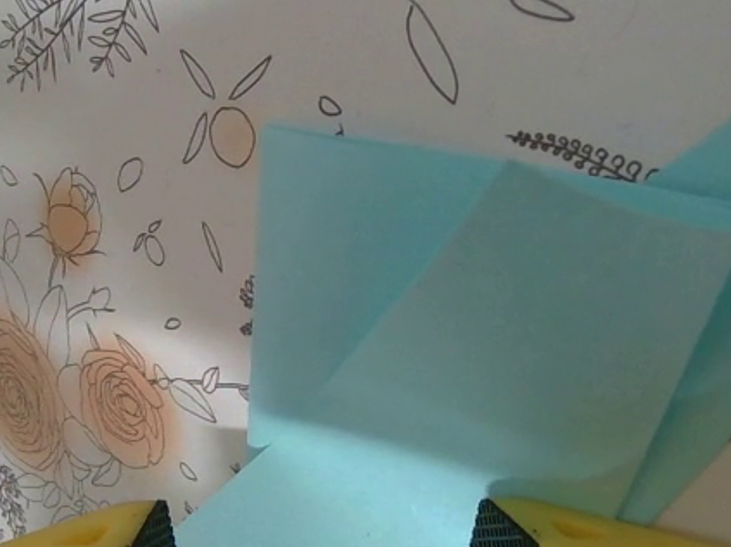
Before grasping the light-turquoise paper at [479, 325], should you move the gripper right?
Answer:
yes
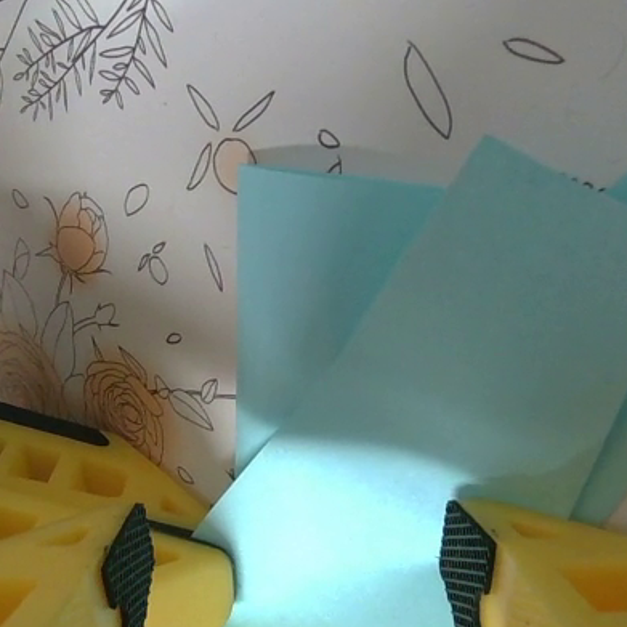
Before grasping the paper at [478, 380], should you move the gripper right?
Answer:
yes
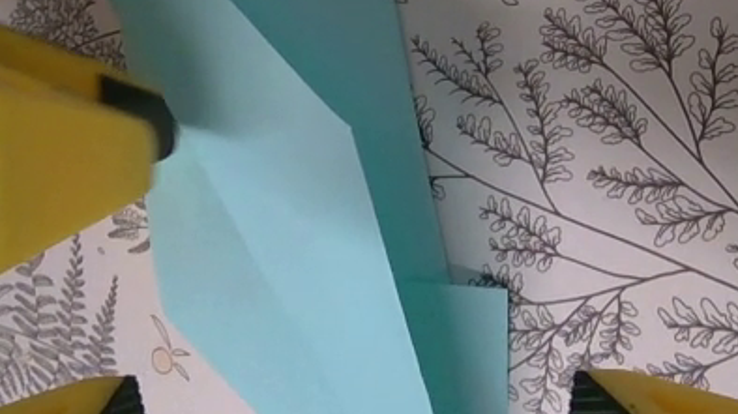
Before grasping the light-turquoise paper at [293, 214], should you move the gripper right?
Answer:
no
